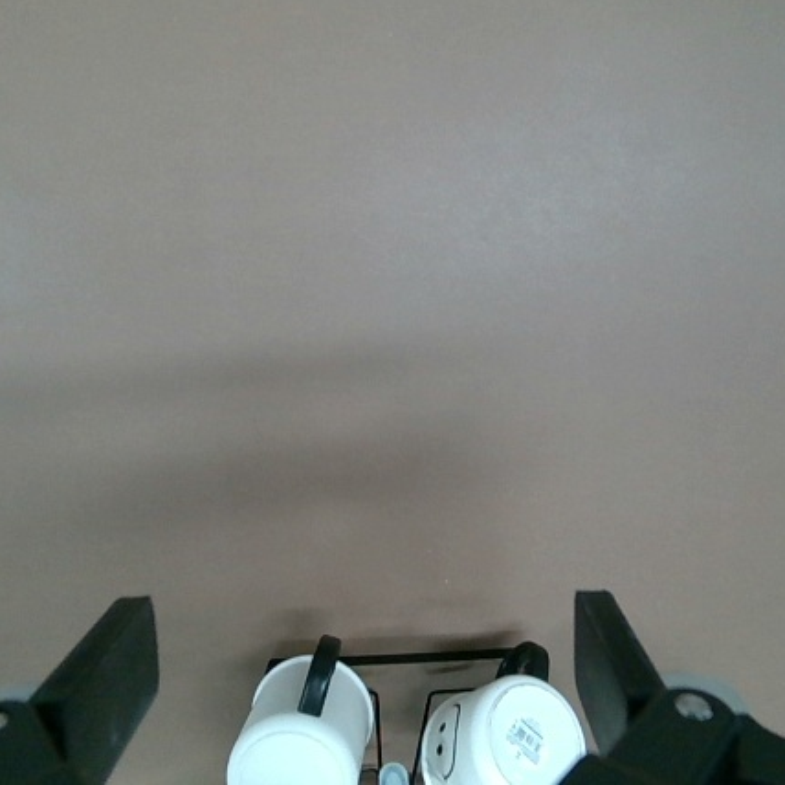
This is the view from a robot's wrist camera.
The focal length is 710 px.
How far to the left or right of where the gripper is pointing is the cup near (305, 734) in cm?
Answer: 5.7 cm left
how much further forward from the fingertips to the cup near (305, 734)
Use cm.
Answer: 26.8 cm
Do the fingers need to come up or go down in the wrist cam's view to aim at the cup near (305, 734)?
Answer: Down
